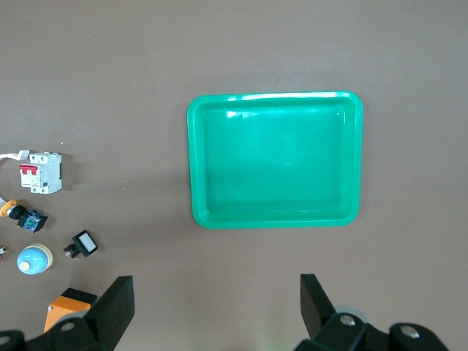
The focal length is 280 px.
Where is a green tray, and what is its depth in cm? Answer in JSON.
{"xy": [275, 156], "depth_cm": 57.3}
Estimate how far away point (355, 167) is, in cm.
55.0
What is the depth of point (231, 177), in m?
0.583
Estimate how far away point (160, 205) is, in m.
0.598
